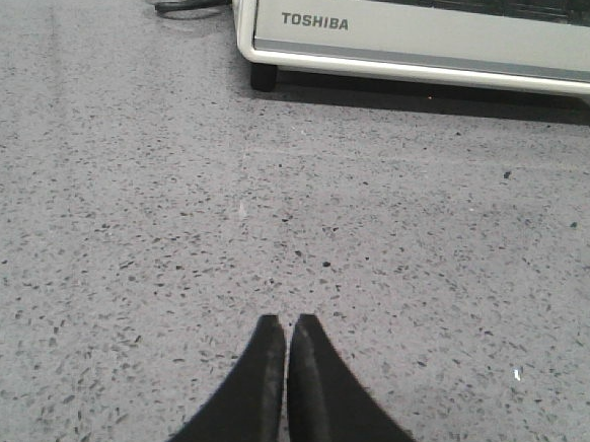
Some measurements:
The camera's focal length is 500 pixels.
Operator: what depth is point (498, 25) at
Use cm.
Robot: Approximately 30.8 cm.
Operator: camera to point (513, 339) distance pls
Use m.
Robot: Close to 0.186 m.
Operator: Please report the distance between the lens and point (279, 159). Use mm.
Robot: The camera is 269 mm from point (279, 159).
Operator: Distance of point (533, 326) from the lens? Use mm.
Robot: Roughly 193 mm.
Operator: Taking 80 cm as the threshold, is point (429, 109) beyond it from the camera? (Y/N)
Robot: N
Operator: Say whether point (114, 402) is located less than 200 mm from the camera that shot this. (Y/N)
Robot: Y
